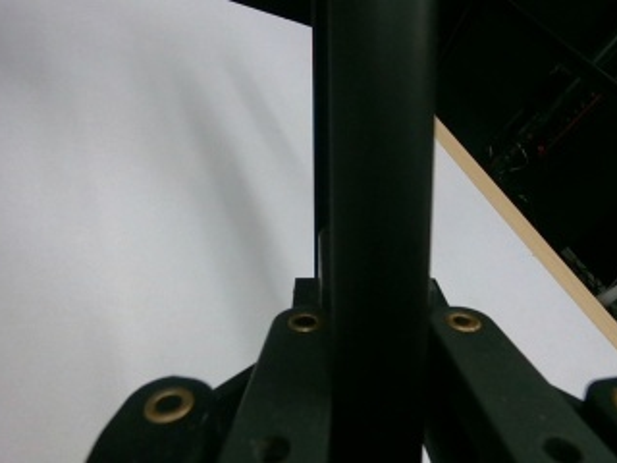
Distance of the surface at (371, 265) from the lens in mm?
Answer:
approximately 51 mm
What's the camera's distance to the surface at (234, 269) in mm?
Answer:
approximately 235 mm
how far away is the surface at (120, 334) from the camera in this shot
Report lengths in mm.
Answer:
approximately 184 mm
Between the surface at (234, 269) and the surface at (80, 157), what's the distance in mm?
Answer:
approximately 109 mm
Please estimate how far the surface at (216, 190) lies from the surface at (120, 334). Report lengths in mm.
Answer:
approximately 116 mm
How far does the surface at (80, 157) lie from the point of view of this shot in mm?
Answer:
approximately 242 mm
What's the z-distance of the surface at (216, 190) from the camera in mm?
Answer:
approximately 272 mm
